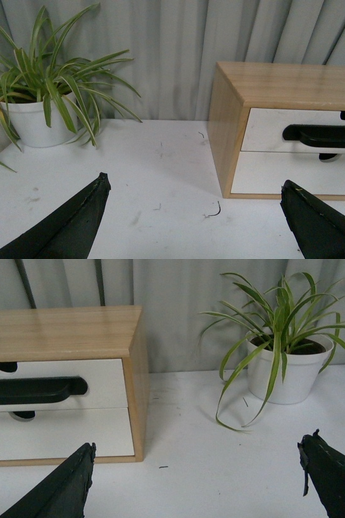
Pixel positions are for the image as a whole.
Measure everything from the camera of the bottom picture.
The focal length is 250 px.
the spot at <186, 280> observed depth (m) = 0.580
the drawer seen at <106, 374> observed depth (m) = 0.339
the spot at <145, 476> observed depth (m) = 0.412
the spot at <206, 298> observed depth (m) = 0.605
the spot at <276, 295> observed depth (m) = 0.605
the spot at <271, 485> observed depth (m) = 0.395
